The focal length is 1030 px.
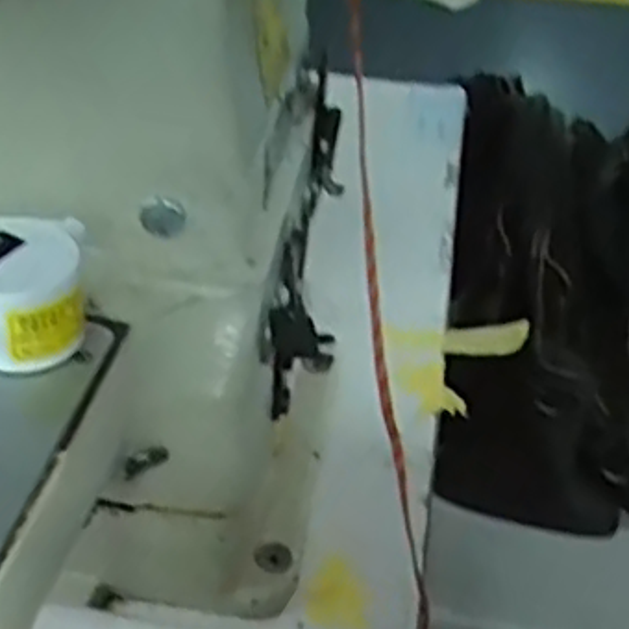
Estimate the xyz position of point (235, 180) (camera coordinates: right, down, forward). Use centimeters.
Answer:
(-2.4, -4.1, 31.6)

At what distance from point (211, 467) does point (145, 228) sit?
3.78 inches

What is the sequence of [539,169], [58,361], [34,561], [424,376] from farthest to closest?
1. [539,169]
2. [424,376]
3. [58,361]
4. [34,561]

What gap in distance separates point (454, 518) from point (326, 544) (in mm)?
285

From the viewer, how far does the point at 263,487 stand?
45.2 cm

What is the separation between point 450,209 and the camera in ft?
2.11

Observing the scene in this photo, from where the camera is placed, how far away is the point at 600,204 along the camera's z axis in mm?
626

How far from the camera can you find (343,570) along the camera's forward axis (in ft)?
1.50

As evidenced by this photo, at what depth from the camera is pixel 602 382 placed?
2.089ft

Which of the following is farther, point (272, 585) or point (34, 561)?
point (272, 585)

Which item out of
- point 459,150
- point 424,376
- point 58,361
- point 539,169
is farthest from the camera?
point 459,150

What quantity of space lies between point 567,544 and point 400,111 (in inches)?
12.64

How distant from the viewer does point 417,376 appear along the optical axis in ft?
1.73

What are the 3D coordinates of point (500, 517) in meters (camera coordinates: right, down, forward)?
(0.132, 0.143, 0.735)

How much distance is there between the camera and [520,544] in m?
0.72

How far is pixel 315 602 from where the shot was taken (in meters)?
0.44

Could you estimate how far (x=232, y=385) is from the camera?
1.166ft

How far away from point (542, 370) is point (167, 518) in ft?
0.93

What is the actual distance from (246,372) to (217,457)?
0.04 metres

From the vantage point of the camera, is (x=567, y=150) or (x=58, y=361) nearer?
(x=58, y=361)

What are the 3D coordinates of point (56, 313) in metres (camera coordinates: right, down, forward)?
(-0.074, 0.000, 0.293)

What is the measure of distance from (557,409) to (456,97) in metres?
0.24

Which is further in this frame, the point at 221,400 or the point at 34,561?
the point at 221,400
